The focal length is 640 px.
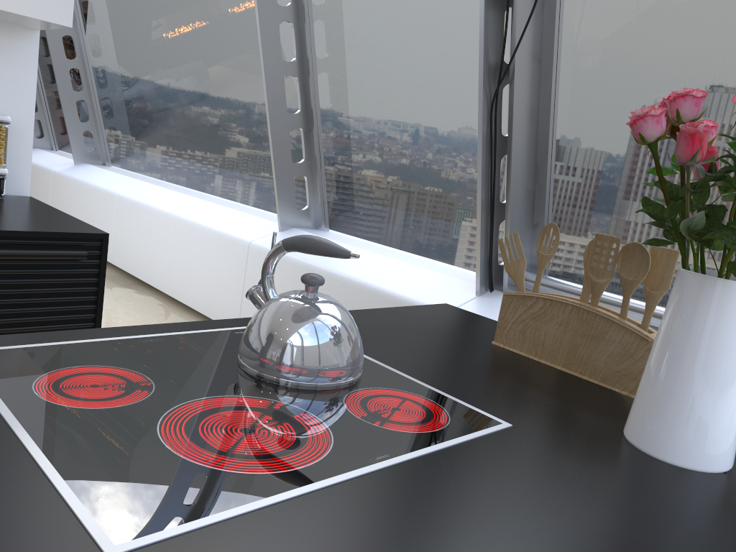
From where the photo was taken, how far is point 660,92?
7.72 feet

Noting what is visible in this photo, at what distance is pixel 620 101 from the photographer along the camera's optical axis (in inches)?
97.3

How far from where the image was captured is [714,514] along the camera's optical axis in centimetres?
82

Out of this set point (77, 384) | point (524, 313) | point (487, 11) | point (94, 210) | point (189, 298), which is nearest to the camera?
point (77, 384)

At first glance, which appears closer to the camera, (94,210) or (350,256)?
(350,256)

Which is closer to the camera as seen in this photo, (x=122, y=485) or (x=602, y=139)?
(x=122, y=485)

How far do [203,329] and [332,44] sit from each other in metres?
2.72

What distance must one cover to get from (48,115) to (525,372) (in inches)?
301

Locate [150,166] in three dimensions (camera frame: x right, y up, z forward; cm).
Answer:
(-198, 100, 579)

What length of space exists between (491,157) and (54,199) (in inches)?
198

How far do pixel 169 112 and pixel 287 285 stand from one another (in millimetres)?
2475

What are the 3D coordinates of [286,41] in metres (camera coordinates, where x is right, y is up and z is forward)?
(-0.49, 1.42, 3.86)

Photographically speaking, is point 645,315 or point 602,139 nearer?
point 645,315

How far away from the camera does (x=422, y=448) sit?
87 centimetres

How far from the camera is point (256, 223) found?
13.6 feet

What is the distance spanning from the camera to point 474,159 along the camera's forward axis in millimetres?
3074

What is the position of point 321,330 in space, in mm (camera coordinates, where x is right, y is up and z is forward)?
(-76, -89, 1041)

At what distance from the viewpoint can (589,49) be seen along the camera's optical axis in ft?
8.21

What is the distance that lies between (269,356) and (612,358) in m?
0.70

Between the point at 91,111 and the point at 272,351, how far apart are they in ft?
20.2

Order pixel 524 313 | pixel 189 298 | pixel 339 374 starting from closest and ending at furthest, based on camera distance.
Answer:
pixel 339 374, pixel 524 313, pixel 189 298

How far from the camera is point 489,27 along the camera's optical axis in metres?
2.49

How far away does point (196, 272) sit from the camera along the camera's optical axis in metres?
4.27
